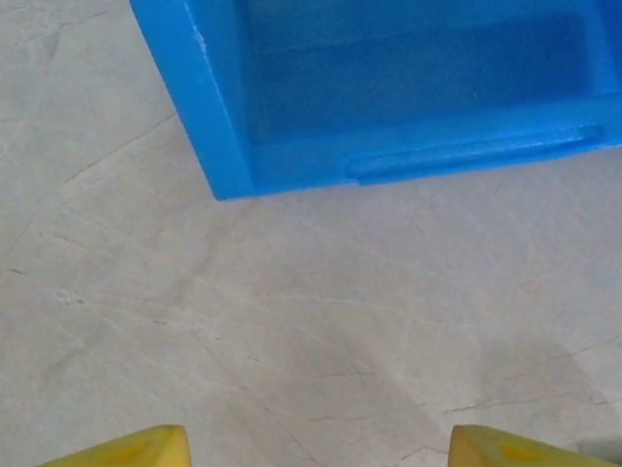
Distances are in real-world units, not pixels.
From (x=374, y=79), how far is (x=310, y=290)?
0.275 feet

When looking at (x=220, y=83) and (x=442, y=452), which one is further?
(x=442, y=452)

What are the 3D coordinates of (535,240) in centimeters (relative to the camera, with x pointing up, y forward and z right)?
(-0.3, 21.6, 8.7)

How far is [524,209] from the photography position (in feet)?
0.707

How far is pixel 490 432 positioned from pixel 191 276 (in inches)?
6.02

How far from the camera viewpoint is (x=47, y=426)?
0.725 ft

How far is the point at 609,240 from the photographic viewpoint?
21.6cm

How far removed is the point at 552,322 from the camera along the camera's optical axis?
0.217m

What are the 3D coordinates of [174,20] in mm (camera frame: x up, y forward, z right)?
(41, 108, -26)

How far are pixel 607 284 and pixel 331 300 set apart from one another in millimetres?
108

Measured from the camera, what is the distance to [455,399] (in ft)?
0.717

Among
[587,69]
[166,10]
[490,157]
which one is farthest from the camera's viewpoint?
[587,69]

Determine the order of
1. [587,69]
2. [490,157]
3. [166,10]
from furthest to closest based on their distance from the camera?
[587,69] > [490,157] > [166,10]

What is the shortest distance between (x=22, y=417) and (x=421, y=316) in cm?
16.4

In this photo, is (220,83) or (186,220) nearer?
(220,83)

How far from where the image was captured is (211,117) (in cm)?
13.2

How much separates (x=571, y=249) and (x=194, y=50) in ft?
0.545

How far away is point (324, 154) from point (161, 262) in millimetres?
90

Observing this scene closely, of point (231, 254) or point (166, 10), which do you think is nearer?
point (166, 10)

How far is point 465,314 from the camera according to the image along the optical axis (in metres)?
0.217

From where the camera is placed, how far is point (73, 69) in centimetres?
21.5

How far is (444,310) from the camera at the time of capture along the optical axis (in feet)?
0.713

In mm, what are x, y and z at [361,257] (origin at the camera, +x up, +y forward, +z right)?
(-9, 217, 20)
